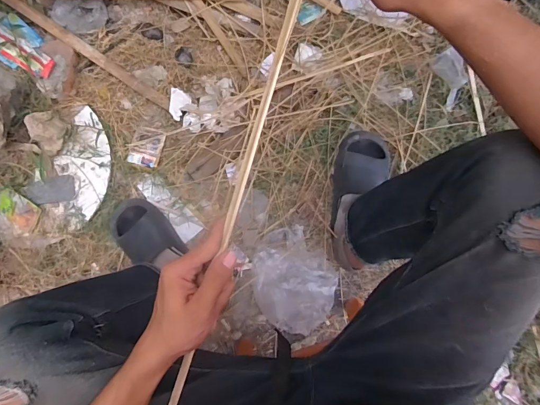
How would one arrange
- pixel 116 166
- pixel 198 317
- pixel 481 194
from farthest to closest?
pixel 116 166
pixel 481 194
pixel 198 317

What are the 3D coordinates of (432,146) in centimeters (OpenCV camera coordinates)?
(35.7, -12.5, 80.3)

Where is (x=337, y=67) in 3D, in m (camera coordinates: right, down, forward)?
(0.150, -0.304, 0.797)

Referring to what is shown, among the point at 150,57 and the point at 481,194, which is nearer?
the point at 481,194

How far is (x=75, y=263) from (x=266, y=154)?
0.516 m

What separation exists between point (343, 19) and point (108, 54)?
1.826 ft

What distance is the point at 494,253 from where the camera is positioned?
366 mm

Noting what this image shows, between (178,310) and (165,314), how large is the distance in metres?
0.015

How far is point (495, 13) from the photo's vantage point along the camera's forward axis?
1.075 feet

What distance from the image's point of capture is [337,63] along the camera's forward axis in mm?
798

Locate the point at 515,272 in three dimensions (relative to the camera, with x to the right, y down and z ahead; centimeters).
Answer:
(24.0, 6.9, 36.5)

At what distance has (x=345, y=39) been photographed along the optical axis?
32.58 inches

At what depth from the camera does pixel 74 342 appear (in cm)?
38.6

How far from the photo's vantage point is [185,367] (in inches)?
14.76

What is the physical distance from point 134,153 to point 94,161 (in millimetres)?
94

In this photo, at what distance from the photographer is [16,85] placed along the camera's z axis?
0.758 metres

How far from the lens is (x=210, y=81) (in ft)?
2.654

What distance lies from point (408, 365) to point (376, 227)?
25.9 centimetres

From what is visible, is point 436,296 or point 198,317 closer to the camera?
point 198,317

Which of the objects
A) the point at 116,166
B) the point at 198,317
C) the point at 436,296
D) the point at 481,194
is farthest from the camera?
the point at 116,166

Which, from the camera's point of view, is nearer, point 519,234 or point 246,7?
point 519,234

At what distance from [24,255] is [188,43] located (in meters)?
0.632

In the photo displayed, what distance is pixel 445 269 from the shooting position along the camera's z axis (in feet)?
1.309
